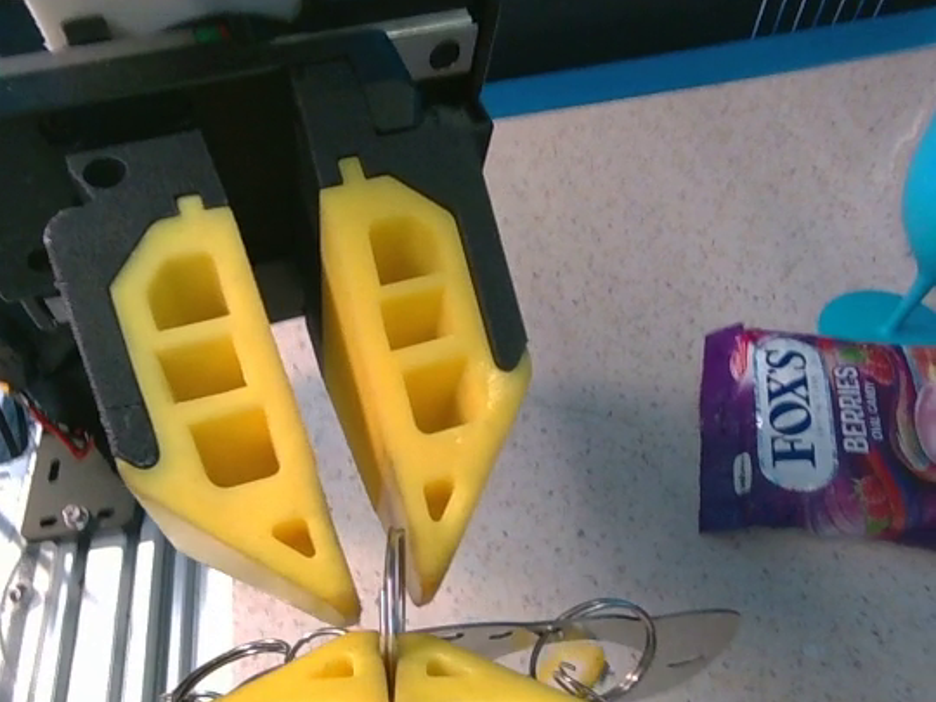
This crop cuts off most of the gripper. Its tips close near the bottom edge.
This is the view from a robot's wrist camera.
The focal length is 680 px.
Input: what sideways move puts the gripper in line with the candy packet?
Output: Right 8.8 inches
